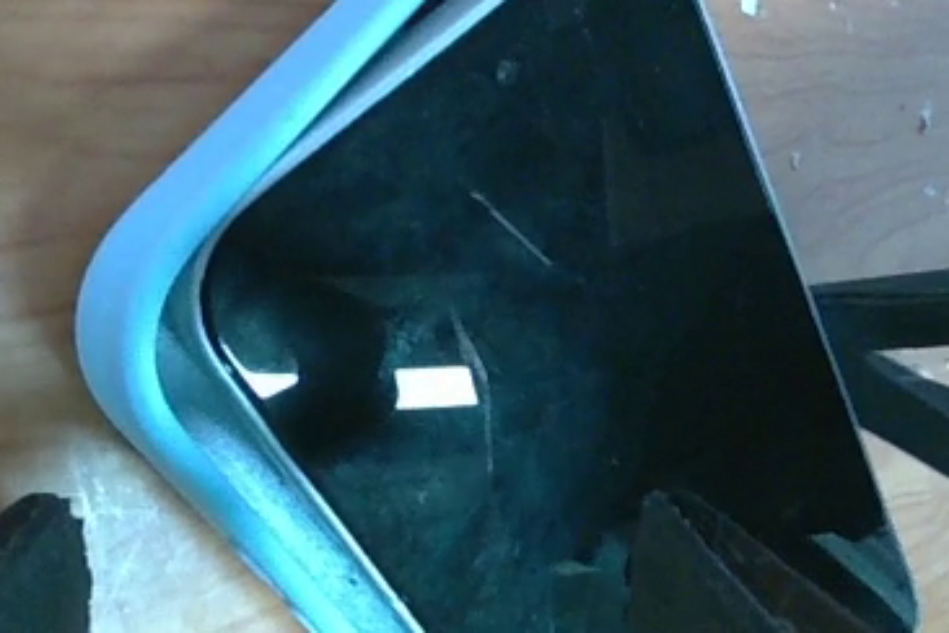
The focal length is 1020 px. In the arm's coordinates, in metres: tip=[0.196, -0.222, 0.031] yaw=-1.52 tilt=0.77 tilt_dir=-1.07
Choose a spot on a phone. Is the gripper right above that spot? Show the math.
Phone: pixel (465, 297)
Going straight down, the gripper lands at: (295, 521)
Offset right in the image ≈ 0.020 m
Offset up in the image ≈ 0.021 m
Image right, in the arm's axes = (cos(yaw), sin(yaw)) = (cos(-1.52), sin(-1.52)) = (0.051, -0.999)
Image up, in the arm's axes = (-sin(yaw), cos(yaw)) = (0.999, 0.051)
Move = offset right * image right + offset up * image up = 0.020 * (0.051, -0.999) + 0.021 * (0.999, 0.051) = (0.022, -0.019) m
New position = tip + move = (0.196, -0.222) + (0.022, -0.019) = (0.218, -0.241) m
Length of the move = sqrt(0.022^2 + (-0.019)^2) = 0.029 m
Lined up (within 0.02 m)? 0.029 >= 0.02, so no
